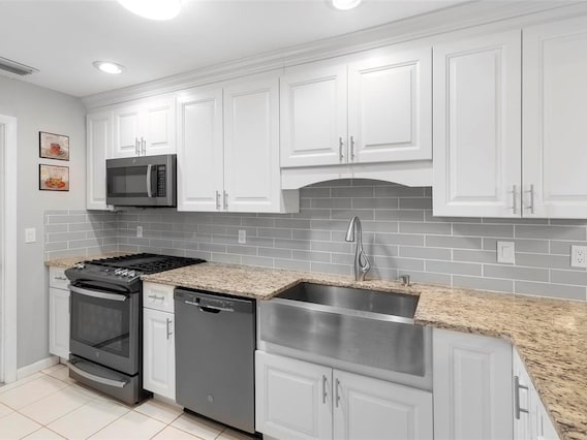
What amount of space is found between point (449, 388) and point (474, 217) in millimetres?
926

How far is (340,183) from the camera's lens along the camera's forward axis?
2.27 meters

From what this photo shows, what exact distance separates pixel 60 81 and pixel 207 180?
151 cm

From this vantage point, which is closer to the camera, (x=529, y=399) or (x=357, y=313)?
(x=529, y=399)

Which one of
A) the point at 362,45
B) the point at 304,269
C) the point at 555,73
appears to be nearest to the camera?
the point at 555,73

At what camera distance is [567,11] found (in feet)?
4.66

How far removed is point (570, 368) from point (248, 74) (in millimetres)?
2247

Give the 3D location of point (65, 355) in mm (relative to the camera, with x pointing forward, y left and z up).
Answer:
(2723, 1926, -1149)

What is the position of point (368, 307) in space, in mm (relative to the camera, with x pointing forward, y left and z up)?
(2017, -475, -552)

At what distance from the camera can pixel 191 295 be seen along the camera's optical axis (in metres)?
2.00

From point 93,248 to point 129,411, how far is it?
5.44 ft

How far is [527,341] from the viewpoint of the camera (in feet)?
3.69

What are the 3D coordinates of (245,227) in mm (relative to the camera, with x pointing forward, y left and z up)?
(2670, 399, -64)

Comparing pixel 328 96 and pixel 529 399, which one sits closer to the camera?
pixel 529 399

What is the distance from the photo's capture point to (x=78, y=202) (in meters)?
3.04

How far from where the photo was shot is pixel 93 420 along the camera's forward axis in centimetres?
212

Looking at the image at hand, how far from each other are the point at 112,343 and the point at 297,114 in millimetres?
2089

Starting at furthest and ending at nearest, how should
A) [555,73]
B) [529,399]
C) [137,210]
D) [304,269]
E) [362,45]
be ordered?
[137,210] → [304,269] → [362,45] → [555,73] → [529,399]

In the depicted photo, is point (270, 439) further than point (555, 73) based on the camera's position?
Yes

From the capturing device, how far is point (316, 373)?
166 cm

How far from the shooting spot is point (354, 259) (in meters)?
2.07

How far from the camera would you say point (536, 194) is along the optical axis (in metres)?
1.50

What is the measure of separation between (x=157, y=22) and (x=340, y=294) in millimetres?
1933
